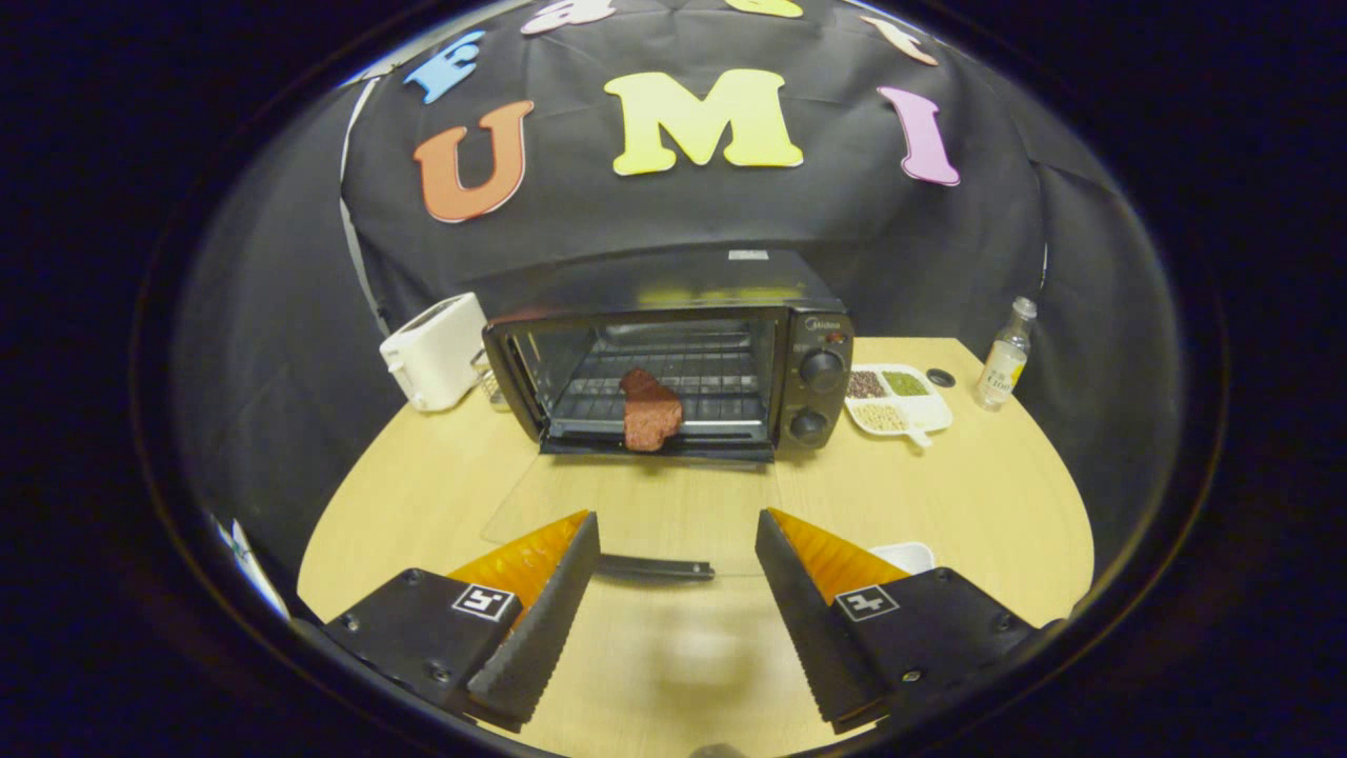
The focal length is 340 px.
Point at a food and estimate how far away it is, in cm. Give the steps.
Pixel: (652, 414)
Endpoints: (624, 411), (681, 405)
Size in pixels = sqrt((681 - 624)^2 + (411 - 405)^2) = 57 px
Real size ≈ 5.9 cm
Distance = focal length * real size / size in pixels = 340 * 5.9 / 57 = 35.2 cm
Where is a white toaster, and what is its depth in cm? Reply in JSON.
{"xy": [427, 351], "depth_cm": 42.9}
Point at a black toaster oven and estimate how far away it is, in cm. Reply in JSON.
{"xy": [563, 340], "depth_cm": 40.1}
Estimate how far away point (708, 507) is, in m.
0.309
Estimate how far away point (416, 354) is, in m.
0.415
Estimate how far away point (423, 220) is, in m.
0.512
